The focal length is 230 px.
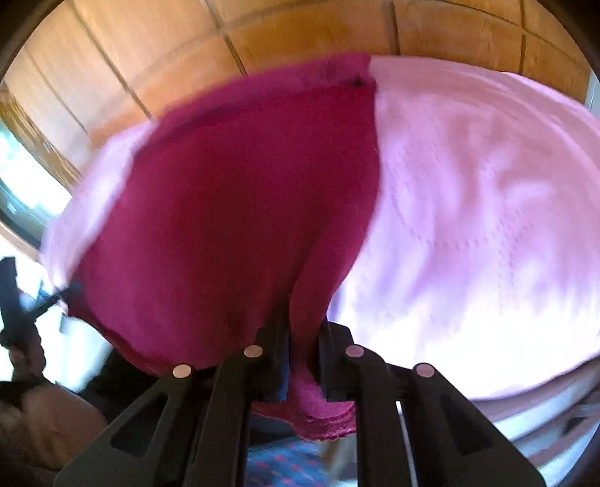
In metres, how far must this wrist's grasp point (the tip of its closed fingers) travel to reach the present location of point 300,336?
0.027

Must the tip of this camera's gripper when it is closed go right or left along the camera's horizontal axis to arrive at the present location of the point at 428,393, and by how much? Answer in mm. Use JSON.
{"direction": "right", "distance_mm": 39}

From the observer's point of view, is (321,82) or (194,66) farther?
(194,66)

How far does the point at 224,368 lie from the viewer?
0.068 metres

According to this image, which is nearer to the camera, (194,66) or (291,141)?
(291,141)

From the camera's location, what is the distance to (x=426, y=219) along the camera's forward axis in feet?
0.532

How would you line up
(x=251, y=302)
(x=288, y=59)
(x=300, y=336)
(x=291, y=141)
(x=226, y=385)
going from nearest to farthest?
(x=226, y=385) < (x=300, y=336) < (x=251, y=302) < (x=291, y=141) < (x=288, y=59)

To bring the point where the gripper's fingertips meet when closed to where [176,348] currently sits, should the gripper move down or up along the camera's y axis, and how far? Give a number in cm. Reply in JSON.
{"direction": "down", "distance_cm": 3.8}

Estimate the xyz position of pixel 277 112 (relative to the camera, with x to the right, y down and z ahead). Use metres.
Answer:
(-0.025, -0.159, 0.230)

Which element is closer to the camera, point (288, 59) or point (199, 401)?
point (199, 401)

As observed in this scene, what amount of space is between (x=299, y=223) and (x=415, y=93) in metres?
0.260

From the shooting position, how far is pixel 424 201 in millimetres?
168

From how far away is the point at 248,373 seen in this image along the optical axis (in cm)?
6.8

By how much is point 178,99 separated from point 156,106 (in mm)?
94

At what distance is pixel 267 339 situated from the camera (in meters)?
0.086

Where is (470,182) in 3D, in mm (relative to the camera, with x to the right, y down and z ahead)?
(149, -60, 155)

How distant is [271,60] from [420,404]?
63.6 centimetres

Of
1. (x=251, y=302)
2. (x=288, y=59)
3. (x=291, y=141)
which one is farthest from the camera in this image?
(x=288, y=59)

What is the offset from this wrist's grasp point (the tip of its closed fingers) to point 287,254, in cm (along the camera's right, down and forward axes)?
(-0.9, -3.4, 2.7)

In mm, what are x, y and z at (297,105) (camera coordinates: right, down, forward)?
(-2, -167, 228)

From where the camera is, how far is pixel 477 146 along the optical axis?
6.44 inches

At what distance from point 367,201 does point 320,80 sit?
20.1 centimetres

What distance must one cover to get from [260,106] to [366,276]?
9.31 inches

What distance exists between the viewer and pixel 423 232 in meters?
0.159

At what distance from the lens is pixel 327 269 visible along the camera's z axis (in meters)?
0.130

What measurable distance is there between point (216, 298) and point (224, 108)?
255 mm

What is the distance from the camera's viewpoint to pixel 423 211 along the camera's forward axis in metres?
0.166
